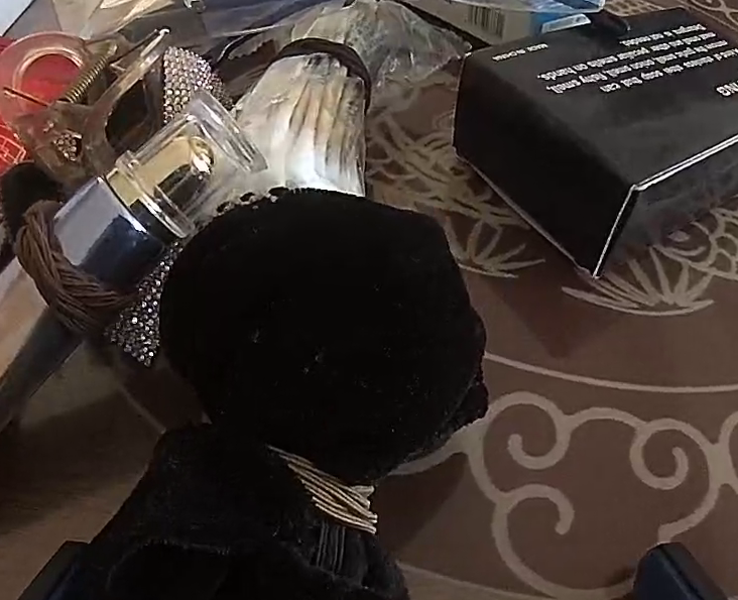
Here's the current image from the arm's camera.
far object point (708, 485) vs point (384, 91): point (384, 91)
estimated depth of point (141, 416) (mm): 128
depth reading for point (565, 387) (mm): 131
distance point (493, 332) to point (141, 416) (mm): 81
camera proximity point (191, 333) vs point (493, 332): point (191, 333)
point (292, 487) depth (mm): 86
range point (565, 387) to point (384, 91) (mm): 112
